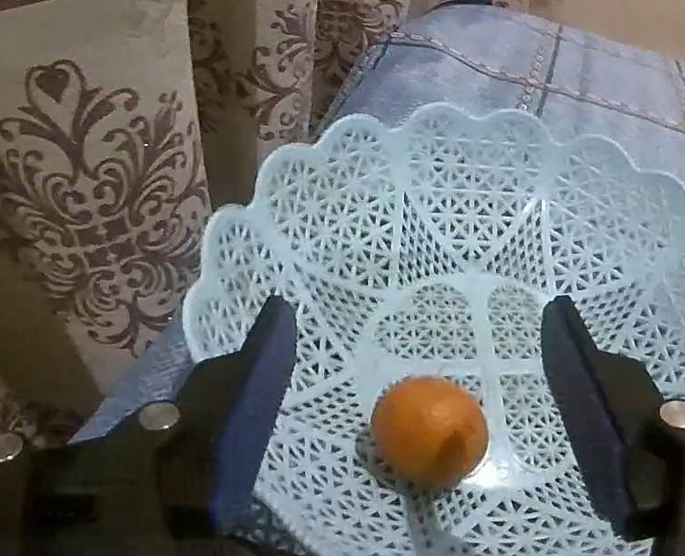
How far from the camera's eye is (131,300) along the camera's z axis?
22.5 cm

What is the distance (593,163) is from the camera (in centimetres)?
23.9

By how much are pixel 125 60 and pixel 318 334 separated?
0.123m

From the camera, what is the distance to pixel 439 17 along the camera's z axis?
1.401ft

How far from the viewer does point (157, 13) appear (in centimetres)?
16.1

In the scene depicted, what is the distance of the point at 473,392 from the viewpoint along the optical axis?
0.211 m

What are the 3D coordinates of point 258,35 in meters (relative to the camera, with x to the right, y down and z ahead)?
(-0.044, -0.117, 0.252)

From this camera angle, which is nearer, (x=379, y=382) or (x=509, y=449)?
(x=509, y=449)

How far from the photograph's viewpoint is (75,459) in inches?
3.05

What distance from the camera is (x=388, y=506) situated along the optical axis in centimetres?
16.9

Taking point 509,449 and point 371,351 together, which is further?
point 371,351

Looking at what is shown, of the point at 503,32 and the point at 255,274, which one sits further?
the point at 503,32

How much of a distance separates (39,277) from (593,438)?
21.6cm

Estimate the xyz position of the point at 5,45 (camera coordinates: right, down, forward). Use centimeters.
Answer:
(-10.7, -6.4, 13.7)

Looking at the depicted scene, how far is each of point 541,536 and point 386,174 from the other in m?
0.166

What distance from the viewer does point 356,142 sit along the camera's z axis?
238 mm

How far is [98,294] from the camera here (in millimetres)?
217

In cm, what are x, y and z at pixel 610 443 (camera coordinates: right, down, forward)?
(3.9, 2.7, 7.5)

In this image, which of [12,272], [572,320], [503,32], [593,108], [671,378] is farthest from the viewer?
[503,32]

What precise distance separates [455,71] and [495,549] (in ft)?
1.039

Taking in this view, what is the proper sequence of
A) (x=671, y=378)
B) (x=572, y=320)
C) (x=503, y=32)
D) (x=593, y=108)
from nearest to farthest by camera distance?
1. (x=572, y=320)
2. (x=671, y=378)
3. (x=593, y=108)
4. (x=503, y=32)

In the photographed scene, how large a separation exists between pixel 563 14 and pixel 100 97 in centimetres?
110.7

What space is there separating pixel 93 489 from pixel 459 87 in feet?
1.133
